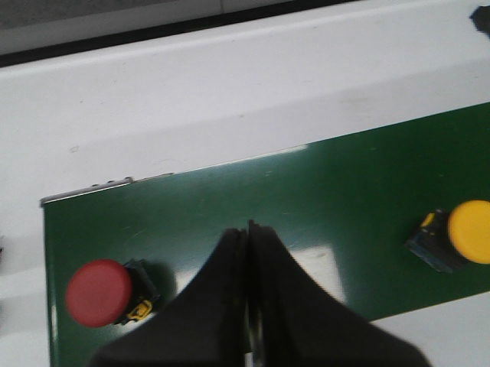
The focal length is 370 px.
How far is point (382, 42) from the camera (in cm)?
42.2
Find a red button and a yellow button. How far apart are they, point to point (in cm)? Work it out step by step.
Red button: at (99, 290), depth ≈ 22.2 cm
Yellow button: at (470, 218), depth ≈ 22.1 cm
Offset in the image plane ≈ 22.1 cm
Depth offset = 22.2 - 22.1 = 0.1 cm
Straight-line distance = sqrt(offset in the image plane^2 + depth offset^2) = sqrt(22.1^2 + 0.1^2) = 22.1 cm
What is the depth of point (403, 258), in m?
0.288
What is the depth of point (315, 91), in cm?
40.7
